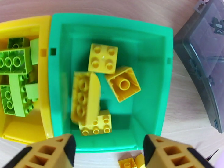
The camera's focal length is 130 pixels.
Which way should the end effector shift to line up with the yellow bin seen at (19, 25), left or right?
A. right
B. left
B

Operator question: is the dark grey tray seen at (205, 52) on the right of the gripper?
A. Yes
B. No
A

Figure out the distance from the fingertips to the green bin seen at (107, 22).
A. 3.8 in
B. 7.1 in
A

